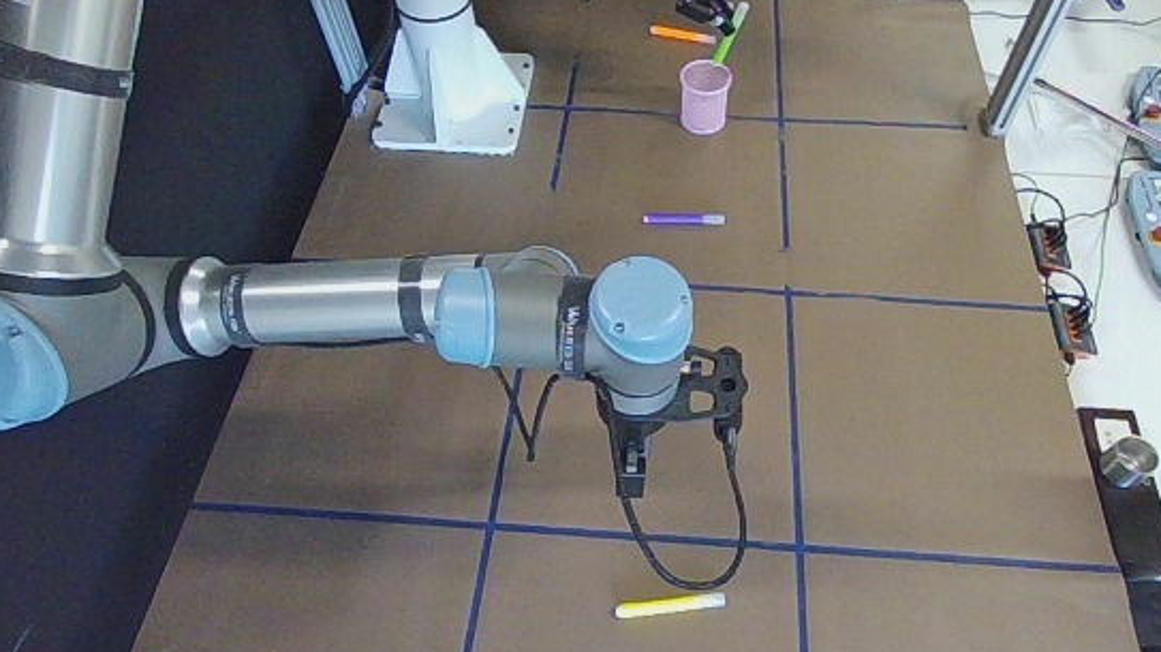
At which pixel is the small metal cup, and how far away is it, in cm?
(1129, 460), 109.1 cm
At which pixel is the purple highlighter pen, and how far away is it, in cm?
(648, 219), 132.0 cm
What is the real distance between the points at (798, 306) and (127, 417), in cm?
95.1
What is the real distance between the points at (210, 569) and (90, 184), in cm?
59.3
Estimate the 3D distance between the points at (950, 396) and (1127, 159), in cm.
78.9
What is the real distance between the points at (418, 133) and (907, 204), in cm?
86.9
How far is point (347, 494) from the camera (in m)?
1.05
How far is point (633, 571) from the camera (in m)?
0.98
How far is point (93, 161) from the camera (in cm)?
58.8
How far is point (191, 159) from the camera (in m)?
1.13
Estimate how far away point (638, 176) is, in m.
1.38
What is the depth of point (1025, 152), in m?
1.56
